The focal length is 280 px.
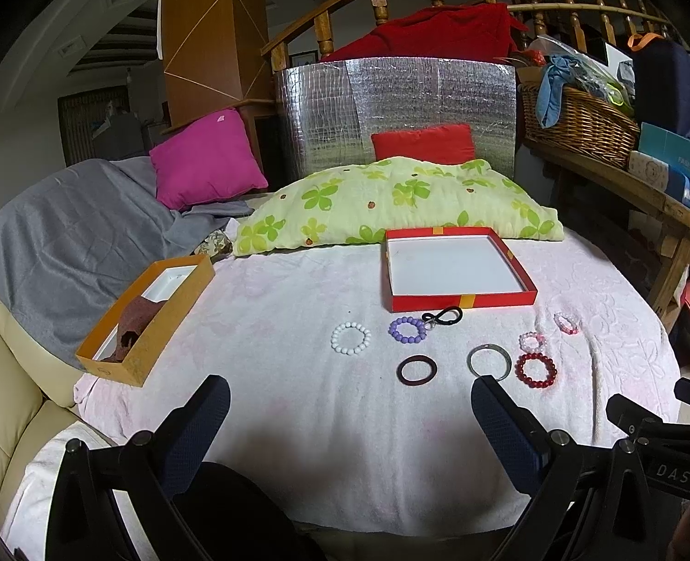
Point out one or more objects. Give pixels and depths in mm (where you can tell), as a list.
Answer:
- green-leaf pillow [395,196]: 662 mm
- grey metal bangle [489,361]
- shallow red tray [462,301]: 434 mm
- wicker basket [579,115]
- orange box [165,321]: 464 mm
- dark maroon bangle [416,371]

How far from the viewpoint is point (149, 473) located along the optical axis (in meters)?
0.05

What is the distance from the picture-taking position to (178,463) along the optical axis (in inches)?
2.35

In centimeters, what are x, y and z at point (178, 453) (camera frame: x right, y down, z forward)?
(-5.0, 5.0, 6.1)

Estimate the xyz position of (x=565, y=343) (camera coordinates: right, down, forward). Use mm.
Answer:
(349, 94, 339)

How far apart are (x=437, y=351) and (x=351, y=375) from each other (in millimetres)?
127

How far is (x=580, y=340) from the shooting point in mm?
337

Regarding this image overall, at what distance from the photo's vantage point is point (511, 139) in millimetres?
943

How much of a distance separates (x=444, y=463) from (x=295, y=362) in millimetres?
247

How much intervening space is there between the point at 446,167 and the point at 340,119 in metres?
0.51

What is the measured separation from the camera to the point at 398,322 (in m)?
0.44

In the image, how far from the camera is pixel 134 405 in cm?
34.7

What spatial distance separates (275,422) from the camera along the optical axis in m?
0.32

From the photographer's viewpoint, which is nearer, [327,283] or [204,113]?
[327,283]

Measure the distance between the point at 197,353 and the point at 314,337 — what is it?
0.696ft

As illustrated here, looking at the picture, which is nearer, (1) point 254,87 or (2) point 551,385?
(2) point 551,385

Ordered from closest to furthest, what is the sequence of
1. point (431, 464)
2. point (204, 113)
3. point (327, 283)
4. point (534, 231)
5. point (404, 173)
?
1. point (431, 464)
2. point (327, 283)
3. point (534, 231)
4. point (404, 173)
5. point (204, 113)

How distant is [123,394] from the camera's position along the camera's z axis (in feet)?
1.19
